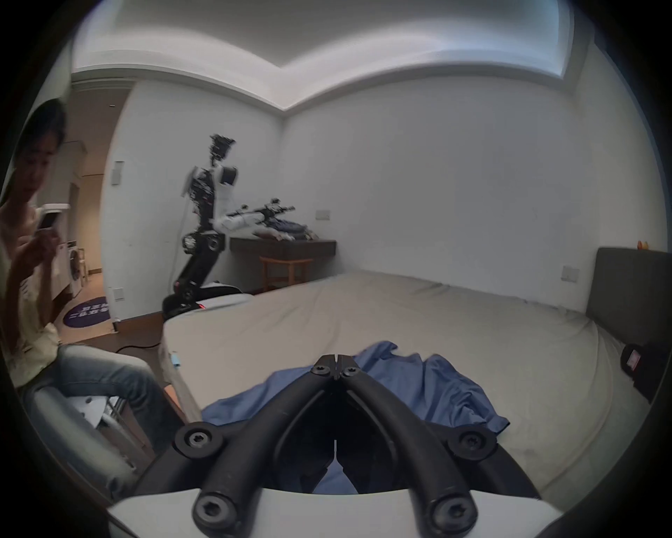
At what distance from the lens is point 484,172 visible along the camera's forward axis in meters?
1.05

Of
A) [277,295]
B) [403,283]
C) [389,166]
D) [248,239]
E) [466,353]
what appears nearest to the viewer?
[466,353]

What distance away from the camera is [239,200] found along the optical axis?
1914 mm

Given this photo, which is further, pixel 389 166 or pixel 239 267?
pixel 239 267

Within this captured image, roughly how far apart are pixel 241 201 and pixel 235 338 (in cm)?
185.0

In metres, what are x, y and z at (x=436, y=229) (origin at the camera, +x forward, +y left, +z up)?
(1.330, -0.733, 0.297)

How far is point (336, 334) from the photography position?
0.62m

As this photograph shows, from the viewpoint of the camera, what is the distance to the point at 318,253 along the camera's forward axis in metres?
1.66

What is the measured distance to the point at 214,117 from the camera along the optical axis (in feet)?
4.67

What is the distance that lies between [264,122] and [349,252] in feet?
6.26

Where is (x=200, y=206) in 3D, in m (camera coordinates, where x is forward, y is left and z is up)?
(1.098, 0.919, 0.431)

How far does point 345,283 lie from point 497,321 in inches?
35.23

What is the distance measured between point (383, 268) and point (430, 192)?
71.6cm

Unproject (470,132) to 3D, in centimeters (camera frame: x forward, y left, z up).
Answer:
(103.5, -101.1, 103.4)

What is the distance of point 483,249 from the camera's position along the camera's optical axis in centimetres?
114.8

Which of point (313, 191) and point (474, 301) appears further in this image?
point (313, 191)

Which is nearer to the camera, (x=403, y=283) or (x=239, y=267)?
(x=403, y=283)

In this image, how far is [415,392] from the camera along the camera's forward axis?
35.0 cm

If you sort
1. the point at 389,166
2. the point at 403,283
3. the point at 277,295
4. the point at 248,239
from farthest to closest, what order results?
the point at 248,239 > the point at 389,166 > the point at 403,283 > the point at 277,295

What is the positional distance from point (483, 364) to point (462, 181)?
126.3 cm

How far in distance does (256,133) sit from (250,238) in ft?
4.28

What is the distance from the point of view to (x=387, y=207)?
1521 millimetres

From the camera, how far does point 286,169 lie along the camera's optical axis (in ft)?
6.90
